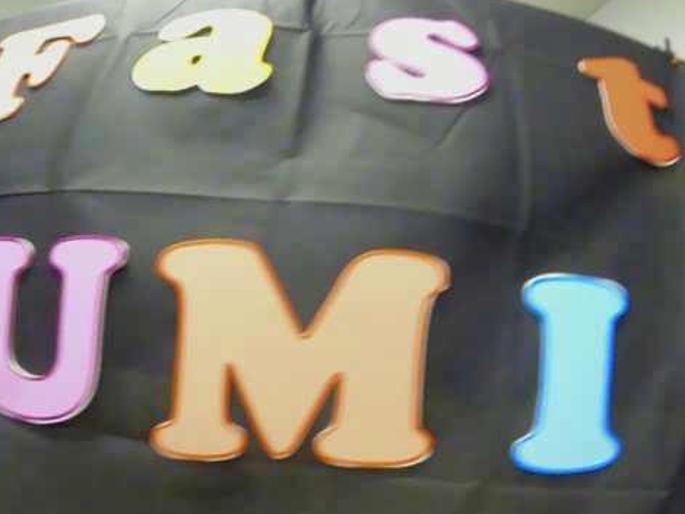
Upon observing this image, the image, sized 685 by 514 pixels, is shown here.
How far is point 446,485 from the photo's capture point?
1.668ft

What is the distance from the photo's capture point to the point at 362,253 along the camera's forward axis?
603 mm

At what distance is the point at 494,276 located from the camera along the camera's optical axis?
2.003 ft

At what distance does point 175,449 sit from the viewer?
506 millimetres

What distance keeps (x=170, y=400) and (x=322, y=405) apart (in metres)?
0.19

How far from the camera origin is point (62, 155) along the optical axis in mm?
650

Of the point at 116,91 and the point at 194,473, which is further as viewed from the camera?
the point at 116,91

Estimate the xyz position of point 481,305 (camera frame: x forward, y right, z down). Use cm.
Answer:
(59.4, 17.6, 6.2)

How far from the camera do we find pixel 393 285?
588 millimetres

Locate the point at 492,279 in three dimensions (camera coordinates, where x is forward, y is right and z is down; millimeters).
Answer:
(609, 195, 24)

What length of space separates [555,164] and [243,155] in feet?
1.49

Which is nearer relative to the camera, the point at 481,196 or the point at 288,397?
the point at 288,397

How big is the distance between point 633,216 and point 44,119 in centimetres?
95.3

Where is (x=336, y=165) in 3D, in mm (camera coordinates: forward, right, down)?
(652, -5, -144)

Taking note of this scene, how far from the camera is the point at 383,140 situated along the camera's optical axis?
675mm

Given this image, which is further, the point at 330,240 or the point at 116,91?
the point at 116,91

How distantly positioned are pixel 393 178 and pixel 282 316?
0.26 meters

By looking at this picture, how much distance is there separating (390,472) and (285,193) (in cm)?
41.8

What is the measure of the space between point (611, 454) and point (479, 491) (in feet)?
0.67

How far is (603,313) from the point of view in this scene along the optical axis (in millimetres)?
605

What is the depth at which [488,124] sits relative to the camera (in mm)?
701
